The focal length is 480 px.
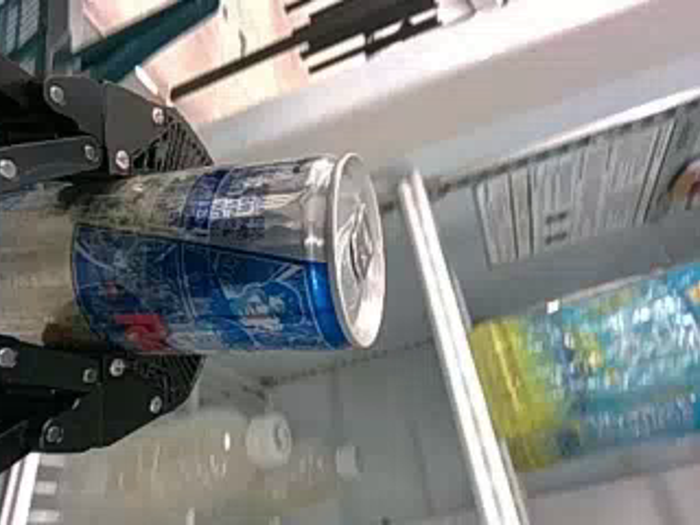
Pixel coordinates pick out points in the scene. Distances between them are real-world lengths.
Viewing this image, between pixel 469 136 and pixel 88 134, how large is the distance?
24.0 centimetres

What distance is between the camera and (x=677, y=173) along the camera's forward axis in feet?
1.186

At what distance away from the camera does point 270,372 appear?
61.1cm

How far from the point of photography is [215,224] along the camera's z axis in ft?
0.381

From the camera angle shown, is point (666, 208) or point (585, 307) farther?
point (666, 208)

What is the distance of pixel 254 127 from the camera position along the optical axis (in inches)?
12.03

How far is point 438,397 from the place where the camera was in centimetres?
57.9

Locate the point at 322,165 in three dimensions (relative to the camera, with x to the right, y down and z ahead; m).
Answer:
(-0.007, -0.025, 0.122)

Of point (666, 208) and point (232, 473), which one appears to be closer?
point (232, 473)

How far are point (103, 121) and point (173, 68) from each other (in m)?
1.260

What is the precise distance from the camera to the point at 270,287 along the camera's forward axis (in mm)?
111

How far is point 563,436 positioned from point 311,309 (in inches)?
13.07

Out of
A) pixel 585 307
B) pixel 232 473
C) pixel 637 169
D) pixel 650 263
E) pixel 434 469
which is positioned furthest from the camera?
pixel 434 469

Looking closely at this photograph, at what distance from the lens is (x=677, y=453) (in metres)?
0.469

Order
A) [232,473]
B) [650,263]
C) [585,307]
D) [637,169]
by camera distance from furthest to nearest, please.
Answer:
[650,263], [637,169], [232,473], [585,307]

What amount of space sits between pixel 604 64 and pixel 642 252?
0.263 metres

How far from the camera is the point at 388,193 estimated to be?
0.343 meters

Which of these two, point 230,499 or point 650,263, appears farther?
point 650,263

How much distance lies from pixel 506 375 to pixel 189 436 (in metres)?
0.204

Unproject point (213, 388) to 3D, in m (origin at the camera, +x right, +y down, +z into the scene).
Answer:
(-0.158, 0.146, 0.558)

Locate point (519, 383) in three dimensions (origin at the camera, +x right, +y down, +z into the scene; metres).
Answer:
(0.086, 0.062, 0.238)

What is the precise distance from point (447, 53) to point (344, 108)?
6.8 cm

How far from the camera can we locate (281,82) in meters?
2.039
